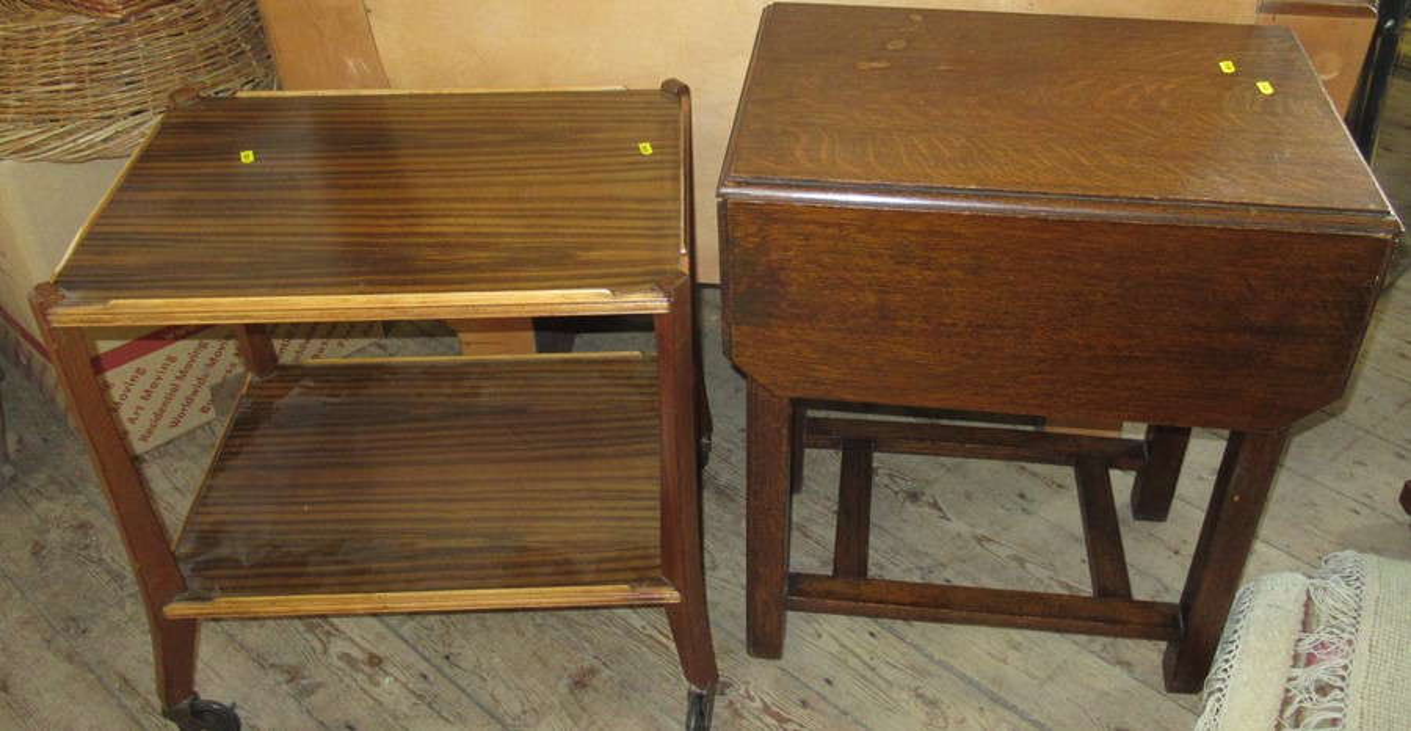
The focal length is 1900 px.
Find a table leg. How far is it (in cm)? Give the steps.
Pixel: (767, 516)
Edges: (764, 654), (767, 391)
Size in pixels = sqrt((767 - 764)**2 + (654 - 391)**2) = 263 px
Real size ~ 30.5 cm
Depth = focal length * real size / size in pixels = 1900 * 30.5 / 263 = 220.3 cm
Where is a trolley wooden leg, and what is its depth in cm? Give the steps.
Pixel: (126, 507)
Edges: (47, 284), (192, 695)
Size in pixels = sqrt((192 - 47)**2 + (695 - 284)**2) = 436 px
Real size ~ 46.7 cm
Depth = focal length * real size / size in pixels = 1900 * 46.7 / 436 = 203.5 cm
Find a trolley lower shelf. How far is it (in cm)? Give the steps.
Pixel: (433, 490)
Edges: (188, 518), (659, 466)
Size in pixels = sqrt((659 - 188)**2 + (518 - 466)**2) = 474 px
Real size ~ 55.5 cm
Depth = focal length * real size / size in pixels = 1900 * 55.5 / 474 = 222.5 cm
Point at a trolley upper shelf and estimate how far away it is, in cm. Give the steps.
Pixel: (389, 212)
Edges: (79, 240), (685, 189)
Size in pixels = sqrt((685 - 79)**2 + (240 - 189)**2) = 608 px
Real size ~ 64.5 cm
Depth = focal length * real size / size in pixels = 1900 * 64.5 / 608 = 201.6 cm
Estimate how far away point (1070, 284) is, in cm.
190.6
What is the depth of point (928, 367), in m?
1.99
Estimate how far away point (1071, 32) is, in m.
2.20
